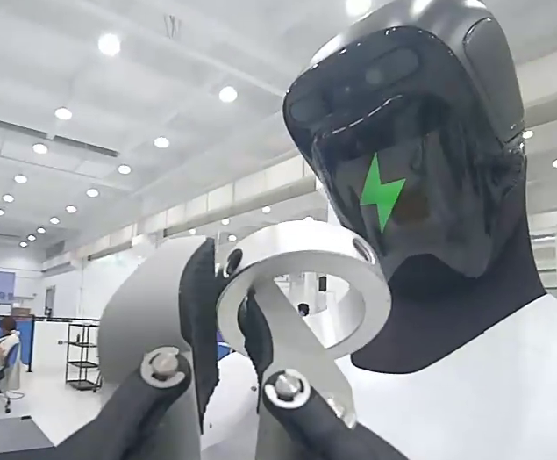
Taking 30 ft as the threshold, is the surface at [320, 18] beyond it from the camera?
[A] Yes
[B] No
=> [B]
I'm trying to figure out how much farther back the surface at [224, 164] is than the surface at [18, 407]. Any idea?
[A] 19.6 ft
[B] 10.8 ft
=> [B]
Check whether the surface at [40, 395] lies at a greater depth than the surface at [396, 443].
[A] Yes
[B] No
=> [A]
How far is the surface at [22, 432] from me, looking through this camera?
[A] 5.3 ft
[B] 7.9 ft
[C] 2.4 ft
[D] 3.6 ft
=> [D]
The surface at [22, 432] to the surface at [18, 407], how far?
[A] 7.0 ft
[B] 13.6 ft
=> [B]
